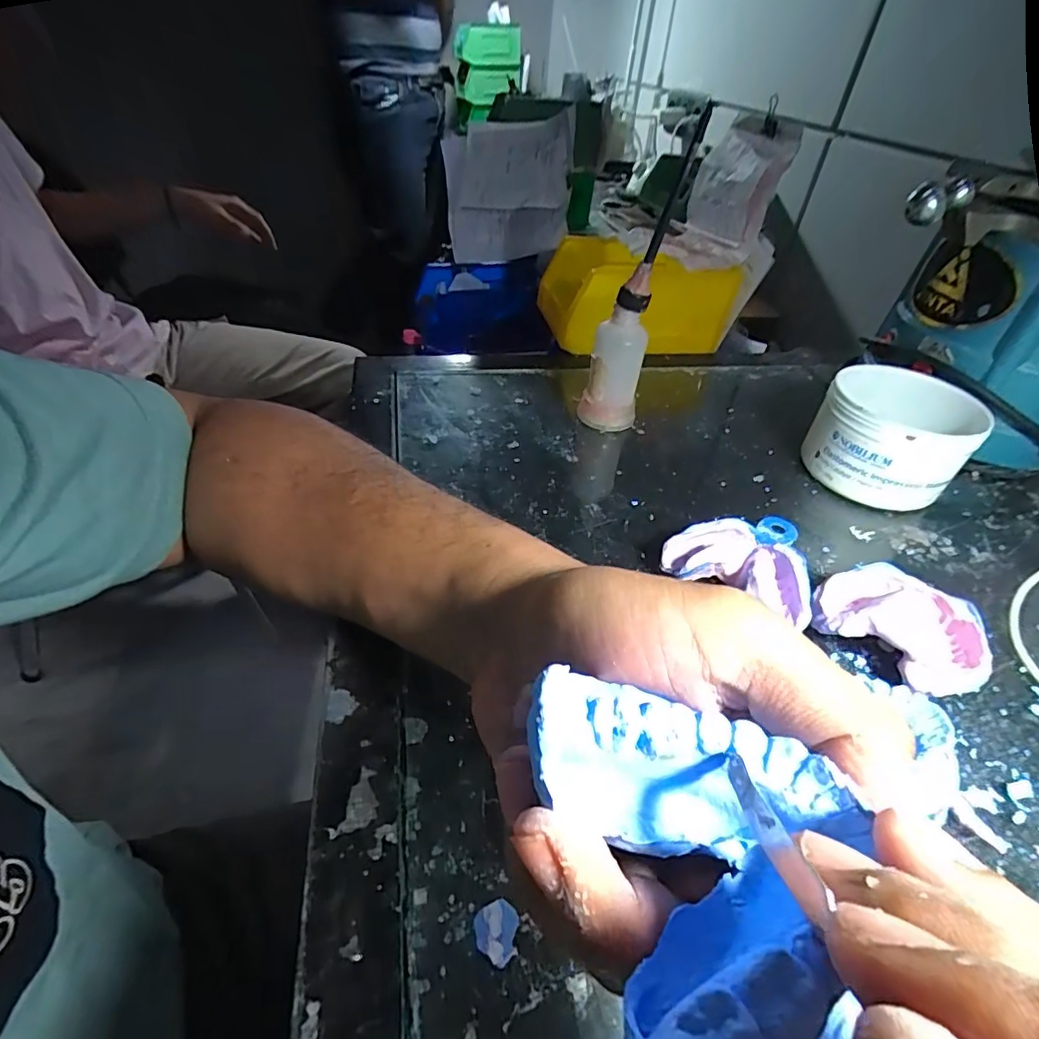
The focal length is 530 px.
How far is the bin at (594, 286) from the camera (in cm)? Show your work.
Endpoints: (538, 284), (724, 327)
True size ≈ 18.8 cm
Apparent size = sqrt((724 - 538)^2 + (327 - 284)^2) = 191 px
Distance = focal length * true size / apparent size = 530 * 18.8 / 191 = 52.2 cm
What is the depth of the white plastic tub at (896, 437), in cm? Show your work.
Endpoints: (829, 385), (974, 453)
True size ≈ 10.9 cm
Apparent size = sqrt((974 - 829)^2 + (453 - 385)^2) = 160 px
Distance = focal length * true size / apparent size = 530 * 10.9 / 160 = 36.1 cm
